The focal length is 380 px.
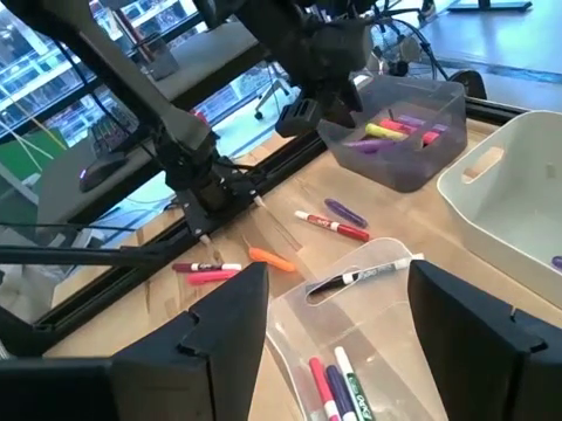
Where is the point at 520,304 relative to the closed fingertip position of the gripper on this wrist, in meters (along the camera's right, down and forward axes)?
(0.188, 0.062, 0.203)

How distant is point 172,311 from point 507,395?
52.2cm

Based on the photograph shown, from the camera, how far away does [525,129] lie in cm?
36.3

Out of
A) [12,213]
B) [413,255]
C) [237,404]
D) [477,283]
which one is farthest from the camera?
[12,213]

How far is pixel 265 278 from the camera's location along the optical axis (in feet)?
0.31

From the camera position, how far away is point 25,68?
304.1 centimetres

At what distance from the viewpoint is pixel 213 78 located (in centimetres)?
92.4

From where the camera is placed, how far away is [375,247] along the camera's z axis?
0.44 m

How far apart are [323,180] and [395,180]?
0.457ft

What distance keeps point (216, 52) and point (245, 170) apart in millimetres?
539

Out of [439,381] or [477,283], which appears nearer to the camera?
[439,381]

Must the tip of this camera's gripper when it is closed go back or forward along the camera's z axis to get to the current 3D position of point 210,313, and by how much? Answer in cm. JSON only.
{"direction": "back", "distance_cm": 3.5}

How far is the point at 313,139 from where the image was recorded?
68.1 cm

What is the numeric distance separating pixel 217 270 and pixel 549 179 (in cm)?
42.5

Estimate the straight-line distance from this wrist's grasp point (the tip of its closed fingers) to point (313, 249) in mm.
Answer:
385

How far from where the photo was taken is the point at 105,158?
93.1 centimetres

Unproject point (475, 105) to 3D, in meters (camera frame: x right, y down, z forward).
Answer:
(0.280, -0.151, 0.526)

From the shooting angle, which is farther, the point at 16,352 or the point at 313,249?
the point at 16,352

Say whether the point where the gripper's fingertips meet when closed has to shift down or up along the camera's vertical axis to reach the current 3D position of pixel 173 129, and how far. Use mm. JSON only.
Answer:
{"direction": "up", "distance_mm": 134}

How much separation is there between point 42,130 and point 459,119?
3.48 m

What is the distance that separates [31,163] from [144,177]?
2.30 meters

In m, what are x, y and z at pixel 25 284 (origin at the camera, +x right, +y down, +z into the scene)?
(-0.831, 0.242, 1.289)

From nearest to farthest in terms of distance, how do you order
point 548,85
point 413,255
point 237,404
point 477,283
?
1. point 237,404
2. point 477,283
3. point 413,255
4. point 548,85

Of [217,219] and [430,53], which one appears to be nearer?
[217,219]

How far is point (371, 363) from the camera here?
340mm

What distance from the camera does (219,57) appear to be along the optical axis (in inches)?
38.71

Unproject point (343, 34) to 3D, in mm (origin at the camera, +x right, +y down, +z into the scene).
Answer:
(66, -185, 395)
